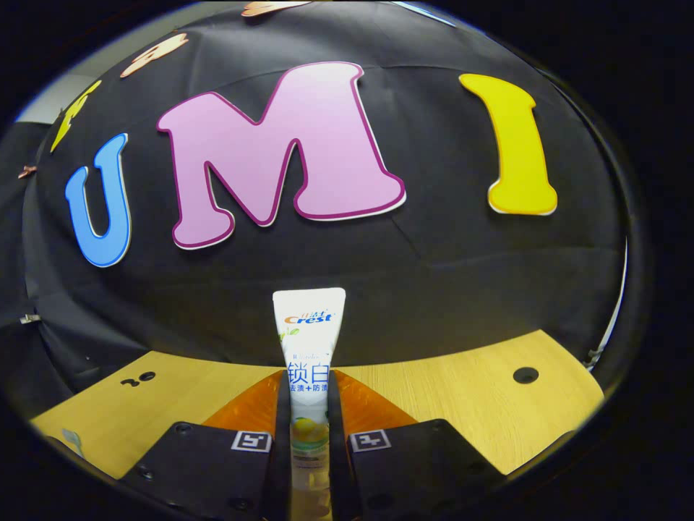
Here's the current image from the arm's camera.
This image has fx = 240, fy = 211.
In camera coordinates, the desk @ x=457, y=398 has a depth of 27cm.
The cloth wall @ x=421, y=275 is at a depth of 34cm.
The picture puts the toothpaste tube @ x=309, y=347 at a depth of 12cm.
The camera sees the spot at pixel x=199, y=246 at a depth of 30cm.
